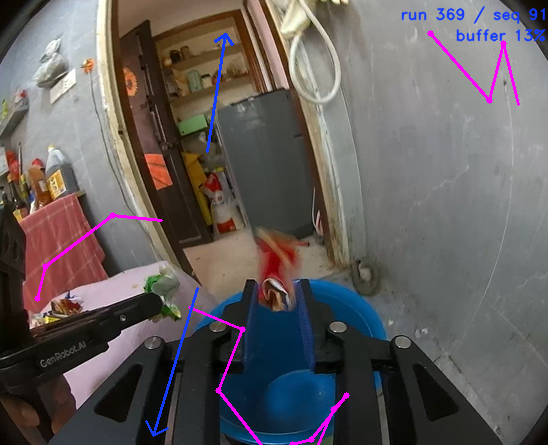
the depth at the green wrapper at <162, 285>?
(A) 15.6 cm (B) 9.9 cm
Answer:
(A)
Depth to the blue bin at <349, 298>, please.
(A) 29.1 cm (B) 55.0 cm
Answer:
(A)
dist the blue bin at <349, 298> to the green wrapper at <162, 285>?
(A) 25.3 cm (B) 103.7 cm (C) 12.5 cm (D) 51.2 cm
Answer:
(A)
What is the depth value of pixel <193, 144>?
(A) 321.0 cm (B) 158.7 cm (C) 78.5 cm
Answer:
(B)
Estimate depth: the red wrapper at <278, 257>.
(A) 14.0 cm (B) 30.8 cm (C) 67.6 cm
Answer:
(A)
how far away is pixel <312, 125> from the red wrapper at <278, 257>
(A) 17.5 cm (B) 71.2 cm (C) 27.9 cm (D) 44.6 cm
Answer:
(B)
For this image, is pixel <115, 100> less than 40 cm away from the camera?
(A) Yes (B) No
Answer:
(B)
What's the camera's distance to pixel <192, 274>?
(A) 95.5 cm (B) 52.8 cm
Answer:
(A)
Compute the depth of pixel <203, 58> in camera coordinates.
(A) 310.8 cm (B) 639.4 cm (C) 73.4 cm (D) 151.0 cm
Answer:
(D)
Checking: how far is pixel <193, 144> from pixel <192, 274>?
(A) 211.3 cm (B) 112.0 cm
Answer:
(B)
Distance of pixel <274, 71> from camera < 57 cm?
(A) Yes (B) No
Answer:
(B)
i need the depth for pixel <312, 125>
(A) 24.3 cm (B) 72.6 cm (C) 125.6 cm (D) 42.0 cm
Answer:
(B)
